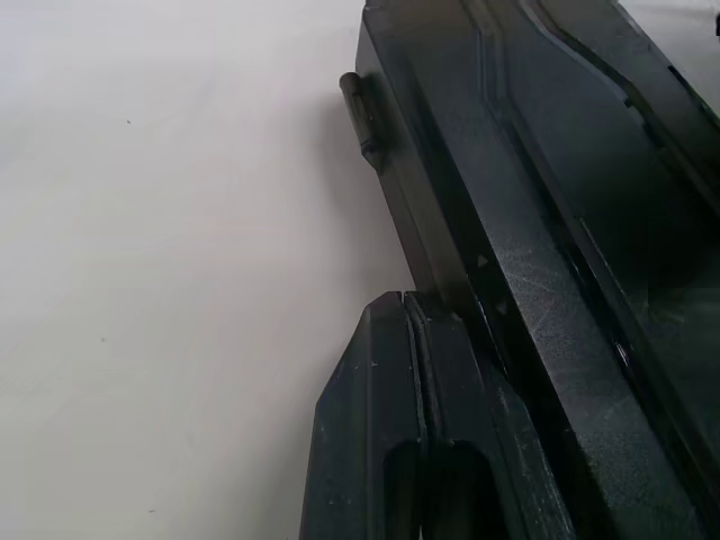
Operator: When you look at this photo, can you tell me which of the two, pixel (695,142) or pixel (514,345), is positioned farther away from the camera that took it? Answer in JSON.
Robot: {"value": "pixel (695,142)"}
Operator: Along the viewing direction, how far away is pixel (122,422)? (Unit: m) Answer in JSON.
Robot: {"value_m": 0.090}
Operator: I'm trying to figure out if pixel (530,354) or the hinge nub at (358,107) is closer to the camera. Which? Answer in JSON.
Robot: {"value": "pixel (530,354)"}
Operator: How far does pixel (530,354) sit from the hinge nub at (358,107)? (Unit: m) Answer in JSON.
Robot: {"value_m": 0.078}
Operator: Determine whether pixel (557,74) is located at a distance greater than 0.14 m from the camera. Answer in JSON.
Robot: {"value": false}
